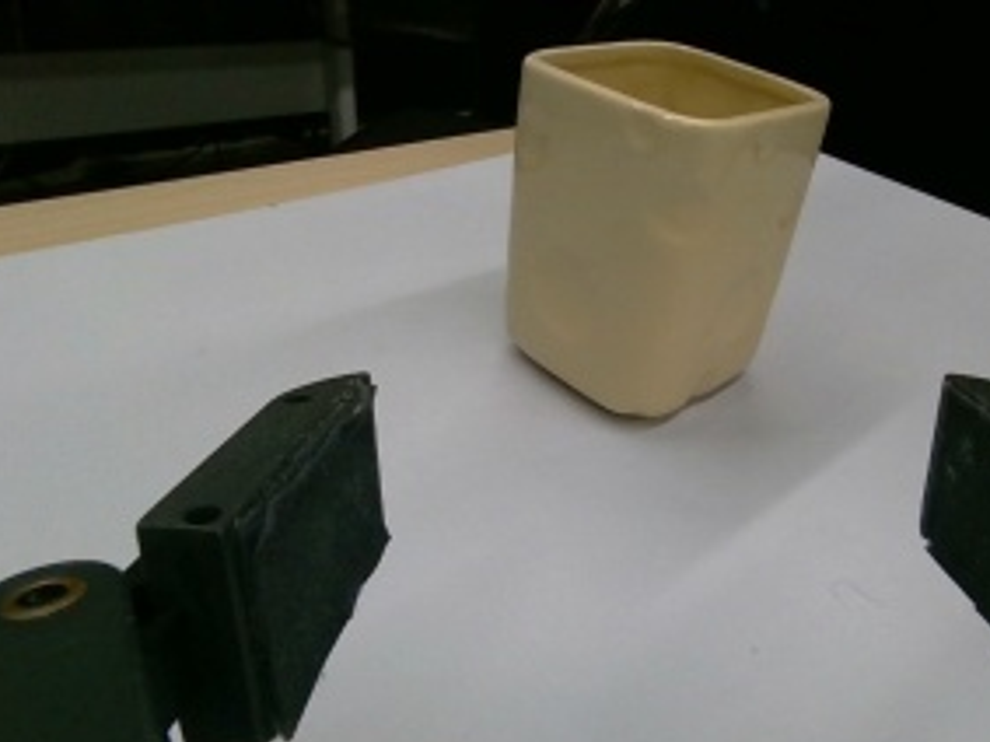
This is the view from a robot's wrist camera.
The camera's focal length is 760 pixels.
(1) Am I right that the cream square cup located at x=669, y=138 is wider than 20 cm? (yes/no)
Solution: no
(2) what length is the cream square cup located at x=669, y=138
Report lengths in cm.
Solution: 13.7 cm
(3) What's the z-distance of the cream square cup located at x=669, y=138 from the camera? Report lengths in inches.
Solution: 8.3 in
